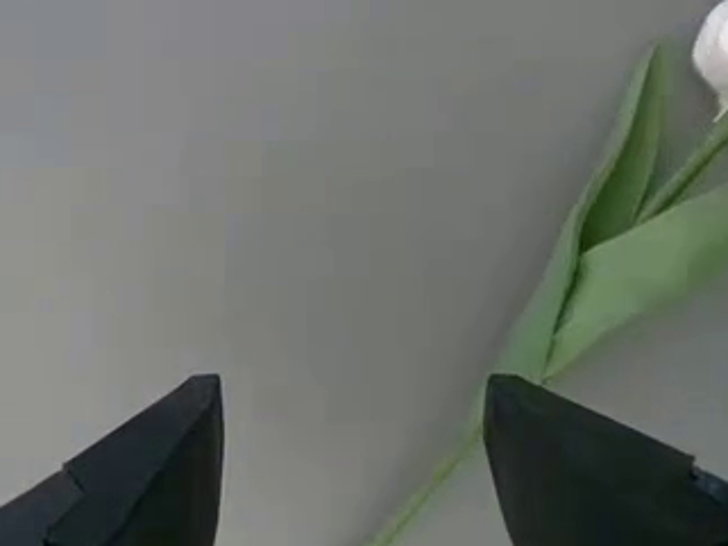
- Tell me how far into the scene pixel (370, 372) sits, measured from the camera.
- Around 7.1 in
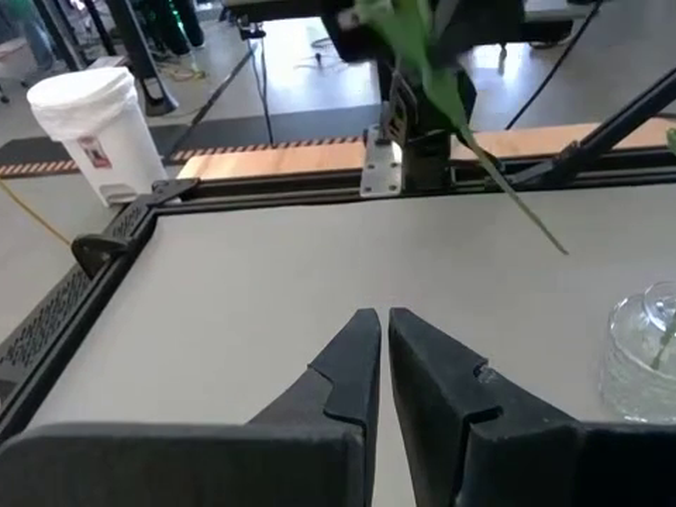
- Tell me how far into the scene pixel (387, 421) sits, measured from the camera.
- Around 13.6 in
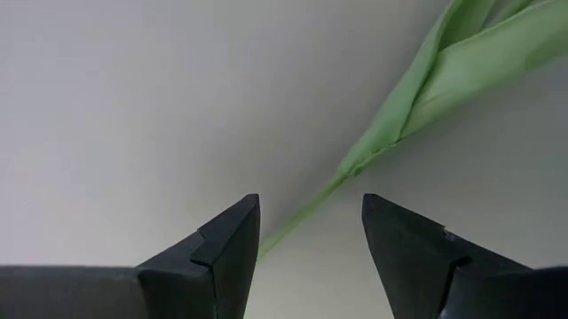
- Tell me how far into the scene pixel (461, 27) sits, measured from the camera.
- Around 3.8 in
